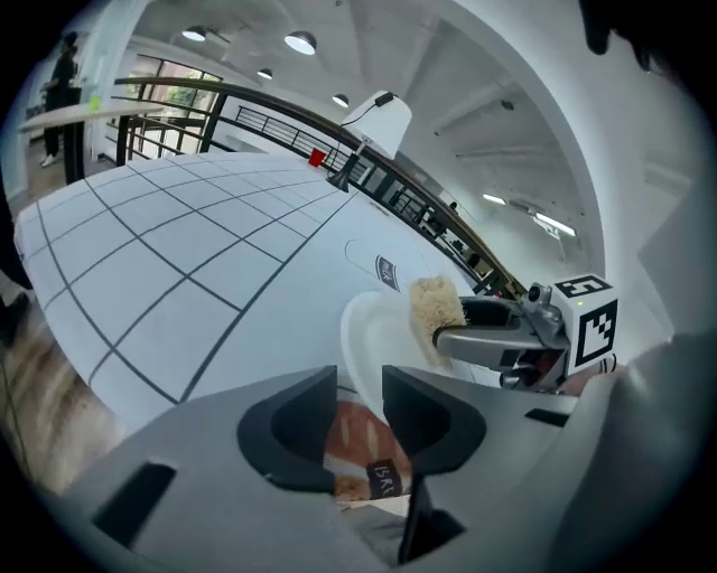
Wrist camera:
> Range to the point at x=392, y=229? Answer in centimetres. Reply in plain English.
53.7 cm.
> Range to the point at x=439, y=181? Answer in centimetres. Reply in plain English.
480.5 cm.
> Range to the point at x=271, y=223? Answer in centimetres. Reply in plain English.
18.2 cm.
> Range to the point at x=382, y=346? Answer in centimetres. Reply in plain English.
15.1 cm.
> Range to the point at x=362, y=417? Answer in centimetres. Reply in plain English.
9.6 cm.
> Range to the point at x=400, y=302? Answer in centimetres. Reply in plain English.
20.2 cm.
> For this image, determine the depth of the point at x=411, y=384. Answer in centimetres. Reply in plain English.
7.0 cm or so.
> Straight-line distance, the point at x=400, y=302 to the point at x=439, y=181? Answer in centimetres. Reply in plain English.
approx 632.4 cm
